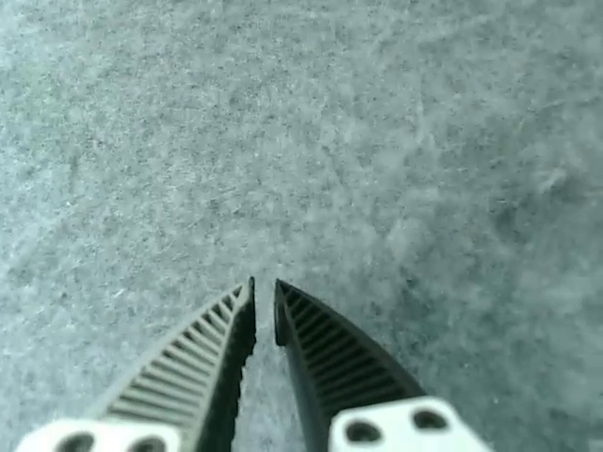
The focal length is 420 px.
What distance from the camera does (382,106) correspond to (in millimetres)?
189

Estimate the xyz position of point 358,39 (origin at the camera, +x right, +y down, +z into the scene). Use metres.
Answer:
(0.027, -0.088, 0.197)

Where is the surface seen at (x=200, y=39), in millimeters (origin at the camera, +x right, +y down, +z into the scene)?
(-49, -92, 207)

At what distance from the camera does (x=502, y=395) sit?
6.15 inches

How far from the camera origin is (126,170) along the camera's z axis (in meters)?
0.198

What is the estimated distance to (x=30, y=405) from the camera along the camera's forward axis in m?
0.179

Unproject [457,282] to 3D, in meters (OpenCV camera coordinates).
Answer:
(0.063, 0.021, 0.170)

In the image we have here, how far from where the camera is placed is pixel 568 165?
17.4 centimetres

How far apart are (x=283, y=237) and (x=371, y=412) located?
0.112 metres

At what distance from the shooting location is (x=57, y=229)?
196mm

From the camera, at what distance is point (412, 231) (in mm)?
176

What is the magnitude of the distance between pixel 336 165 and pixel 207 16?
0.330ft

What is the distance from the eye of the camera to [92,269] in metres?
0.190

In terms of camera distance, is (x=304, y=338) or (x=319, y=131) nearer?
(x=304, y=338)

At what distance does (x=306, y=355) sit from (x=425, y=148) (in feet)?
0.385

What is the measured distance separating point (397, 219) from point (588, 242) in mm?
73

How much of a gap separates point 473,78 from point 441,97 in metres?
0.016

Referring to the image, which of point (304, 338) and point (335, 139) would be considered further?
point (335, 139)

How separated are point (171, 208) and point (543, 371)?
0.163m

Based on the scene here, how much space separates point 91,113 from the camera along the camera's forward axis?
20.7 centimetres

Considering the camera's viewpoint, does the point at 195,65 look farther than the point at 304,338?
Yes
